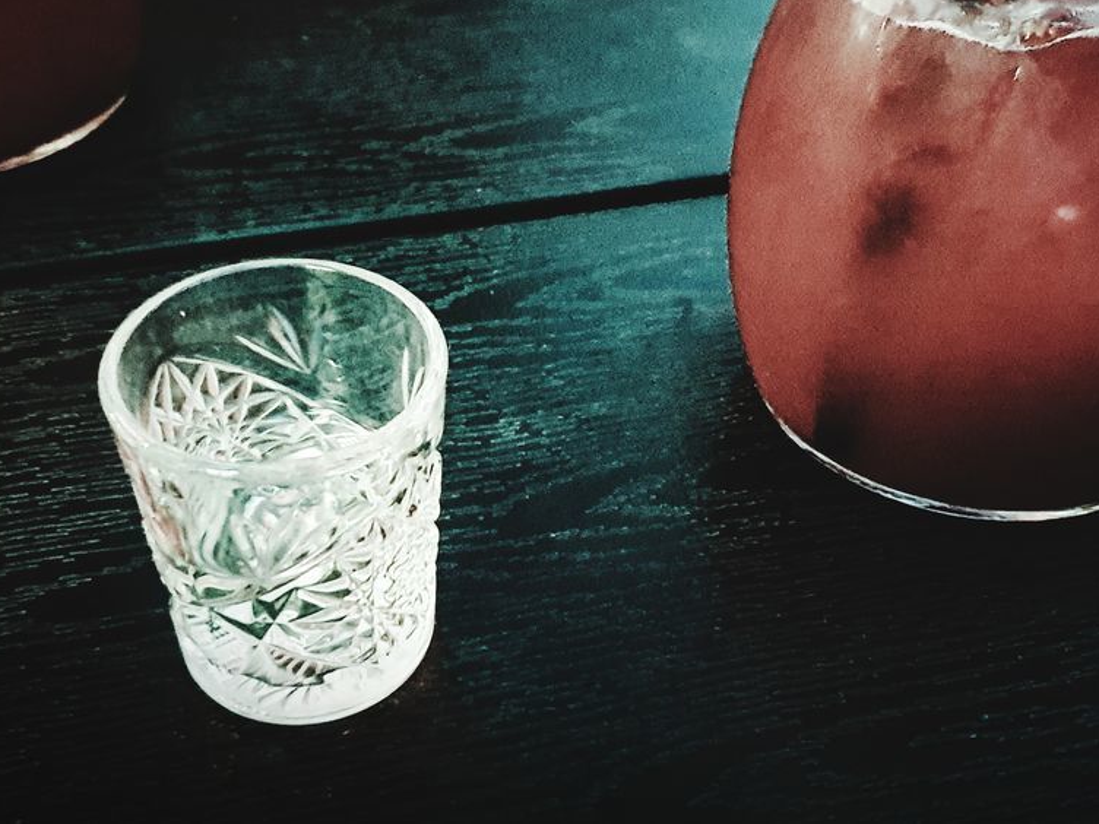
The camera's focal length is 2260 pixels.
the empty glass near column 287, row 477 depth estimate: 442 millimeters
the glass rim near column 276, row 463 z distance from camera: 439 millimeters
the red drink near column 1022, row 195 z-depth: 460 millimeters
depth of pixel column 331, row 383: 516 millimeters
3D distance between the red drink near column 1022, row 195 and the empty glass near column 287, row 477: 158 millimeters
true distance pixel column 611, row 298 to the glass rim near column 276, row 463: 158 millimeters
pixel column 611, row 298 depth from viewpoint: 581 millimeters
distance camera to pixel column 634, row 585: 496 millimeters
